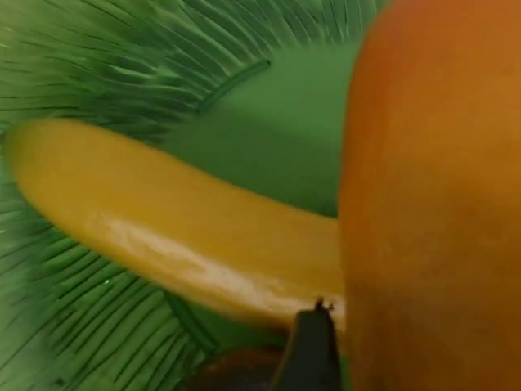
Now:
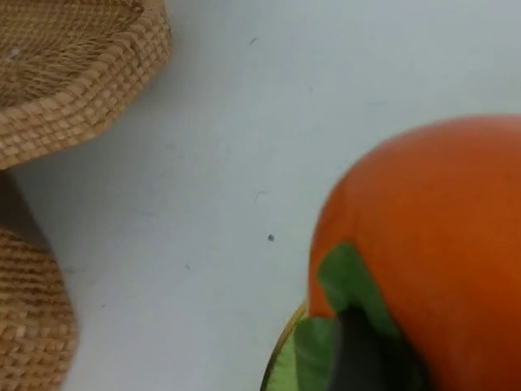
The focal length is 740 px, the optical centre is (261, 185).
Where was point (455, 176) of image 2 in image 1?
moved
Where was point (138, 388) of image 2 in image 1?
out of view
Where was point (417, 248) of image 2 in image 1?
moved
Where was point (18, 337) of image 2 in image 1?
out of view
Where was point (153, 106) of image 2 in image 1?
out of view
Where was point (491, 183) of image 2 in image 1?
moved
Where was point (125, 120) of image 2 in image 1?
out of view
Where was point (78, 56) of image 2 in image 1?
out of view
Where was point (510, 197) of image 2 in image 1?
moved
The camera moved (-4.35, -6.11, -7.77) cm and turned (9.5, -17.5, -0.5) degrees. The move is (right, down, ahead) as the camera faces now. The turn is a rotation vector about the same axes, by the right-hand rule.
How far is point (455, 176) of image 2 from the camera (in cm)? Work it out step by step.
Match in image 1: it moved, so can't triangulate
Estimated depth ≈ 10.7 cm
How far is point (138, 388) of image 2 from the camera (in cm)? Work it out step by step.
Match in image 1: out of view, so can't triangulate
Estimated depth ≈ 37.6 cm
